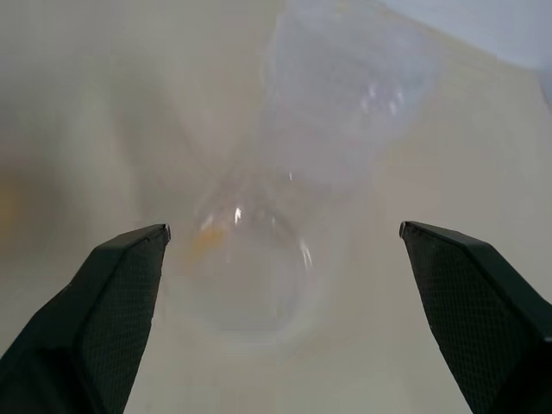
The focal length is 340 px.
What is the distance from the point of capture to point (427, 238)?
88 mm

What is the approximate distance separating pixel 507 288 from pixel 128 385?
0.251 feet

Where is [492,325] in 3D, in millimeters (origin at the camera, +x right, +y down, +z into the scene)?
(41, 23, 63)

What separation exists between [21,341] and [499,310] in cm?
8.3

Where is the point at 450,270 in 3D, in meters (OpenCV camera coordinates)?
(0.041, 0.015, 0.077)

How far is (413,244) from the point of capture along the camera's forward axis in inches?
3.79

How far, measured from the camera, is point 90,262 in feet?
0.228

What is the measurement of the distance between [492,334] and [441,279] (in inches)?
0.74

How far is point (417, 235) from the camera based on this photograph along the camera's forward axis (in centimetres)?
9.4

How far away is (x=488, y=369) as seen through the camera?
64 millimetres

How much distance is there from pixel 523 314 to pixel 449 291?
0.020 m

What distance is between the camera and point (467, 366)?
0.229 feet

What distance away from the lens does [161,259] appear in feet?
0.327

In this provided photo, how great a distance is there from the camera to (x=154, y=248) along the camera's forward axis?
0.297 ft

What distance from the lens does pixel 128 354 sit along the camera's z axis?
0.231ft

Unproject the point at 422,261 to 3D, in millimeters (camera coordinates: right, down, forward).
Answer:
(40, 15, 90)
